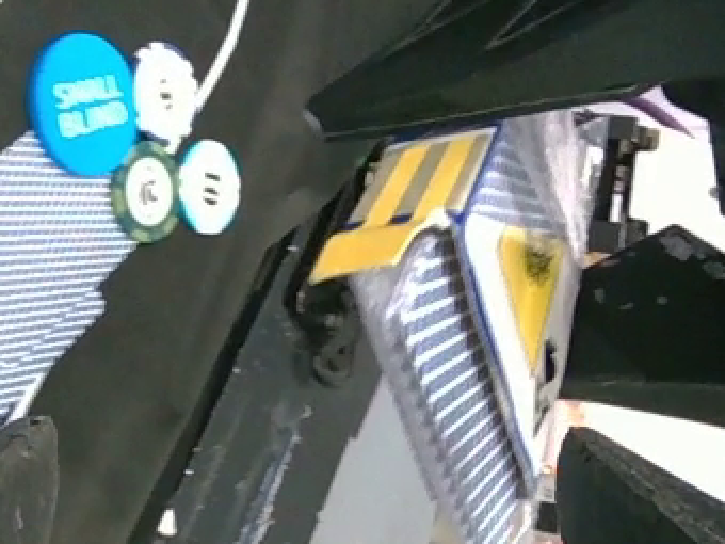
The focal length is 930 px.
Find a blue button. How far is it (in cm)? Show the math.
Pixel: (84, 122)
Endpoints: (82, 33), (82, 176)
Span in pixels = 176 − 33 = 143 px
Physical span ≈ 5.0 cm
Depth = focal length × physical span ÷ span in pixels = 930 × 5.0 ÷ 143 = 32.5 cm
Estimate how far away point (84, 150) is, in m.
0.330
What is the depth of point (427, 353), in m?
0.139
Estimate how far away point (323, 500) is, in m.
0.515
